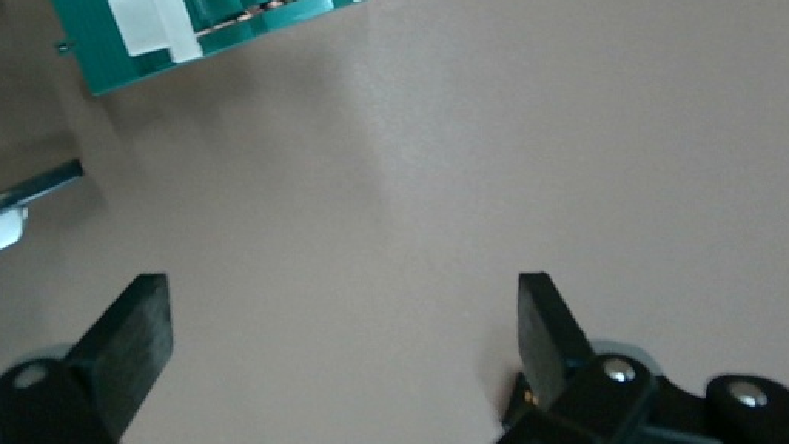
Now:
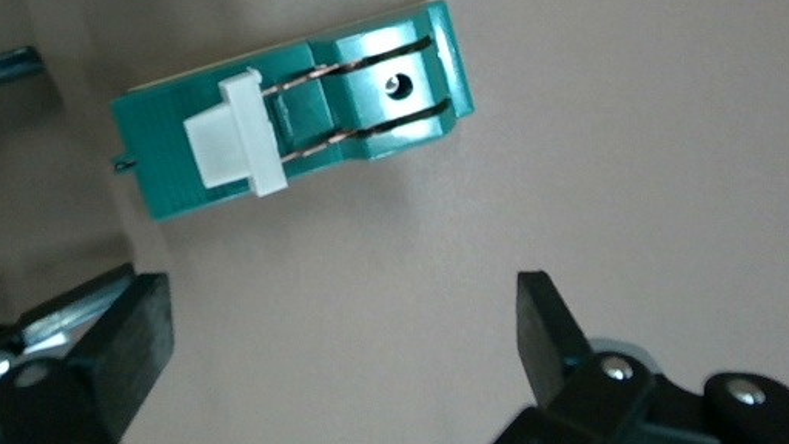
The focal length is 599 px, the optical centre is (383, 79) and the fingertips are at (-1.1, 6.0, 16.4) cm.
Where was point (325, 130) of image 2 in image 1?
[235, 11]
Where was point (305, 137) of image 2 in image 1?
[218, 17]
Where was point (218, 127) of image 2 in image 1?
[137, 4]
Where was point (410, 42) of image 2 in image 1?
out of view
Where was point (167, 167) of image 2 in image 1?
[99, 43]
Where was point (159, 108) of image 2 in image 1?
out of view
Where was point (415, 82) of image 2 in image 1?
out of view
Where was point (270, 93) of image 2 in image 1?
out of view
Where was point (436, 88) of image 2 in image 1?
out of view
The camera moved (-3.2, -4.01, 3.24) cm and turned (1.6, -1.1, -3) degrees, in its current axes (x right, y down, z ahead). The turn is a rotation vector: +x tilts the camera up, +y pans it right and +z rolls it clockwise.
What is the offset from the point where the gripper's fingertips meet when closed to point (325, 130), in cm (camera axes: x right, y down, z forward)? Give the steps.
In image 1: (235, 11)
Lens distortion: small
With the camera's turn undone = (235, 11) rotated by (-1.6, 1.1, 3) degrees = (251, 21)
Disparity in y = 21 - 130 = -109 px
Pixels from centre = 21 - 79 = -58 px
Depth = (focal length · move down - pixels from centre · move ahead) / disparity = (599 · (-4.01) - (-58) · 3.24) / (-109) = (-2401.99 - (-187.92)) / (-109) = -2214.07 / (-109) = 20.3 cm
Right of the camera = (x - centre x) · depth / focal length = (325 - 383) · 20.3 / 599 = -2.0 cm
Down from the camera = (y - centre y) · depth / focal length = (130 - 79) · 20.3 / 599 = 1.7 cm
Offset = (right, down, depth) - fingertips = (-2.0, 1.7, 20.3) - (-1.1, 6.0, 16.4) = (-0.9, -4.3, 3.9) cm
Would closing now pinch that exact spot? no
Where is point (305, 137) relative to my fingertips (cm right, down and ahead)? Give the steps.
In image 1: (218, 17)
Lens distortion: small
With the camera's turn undone = (218, 17) rotated by (-1.6, 1.1, 3) degrees = (234, 26)
Disparity in y = 26 - 137 = -111 px
Pixels from centre = 26 - 79 = -53 px
Depth = (focal length · move down - pixels from centre · move ahead) / disparity = (599 · (-4.01) - (-53) · 3.24) / (-111) = (-2401.99 - (-171.72)) / (-111) = -2230.27 / (-111) = 20.1 cm
Right of the camera = (x - centre x) · depth / focal length = (305 - 383) · 20.1 / 599 = -2.6 cm
Down from the camera = (y - centre y) · depth / focal length = (137 - 79) · 20.1 / 599 = 1.9 cm
Offset = (right, down, depth) - fingertips = (-2.6, 1.9, 20.1) - (-1.1, 6.0, 16.4) = (-1.5, -4.1, 3.7) cm
Would closing now pinch that exact spot? no
